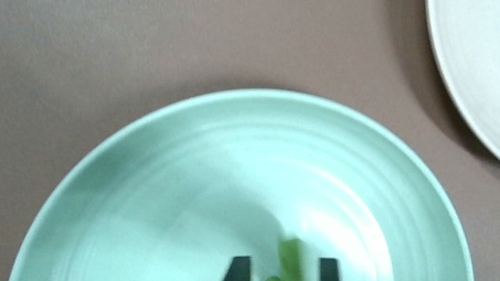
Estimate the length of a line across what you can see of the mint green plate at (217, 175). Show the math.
Real span ~ 17.6 cm
Opposite edges: (26, 236), (451, 207)
Span in pixels = sqrt((451 - 26)**2 + (236 - 207)**2) = 426 px
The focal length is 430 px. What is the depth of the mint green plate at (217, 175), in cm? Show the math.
Distance = focal length * real span / span in pixels = 430 * 17.6 / 426 = 17.8 cm
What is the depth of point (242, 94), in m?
0.175
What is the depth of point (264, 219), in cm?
20.2
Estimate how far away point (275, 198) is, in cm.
20.2
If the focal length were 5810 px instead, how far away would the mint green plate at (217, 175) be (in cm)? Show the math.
Distance = focal length * real span / span in pixels = 5810 * 17.6 / 426 = 240.0 cm
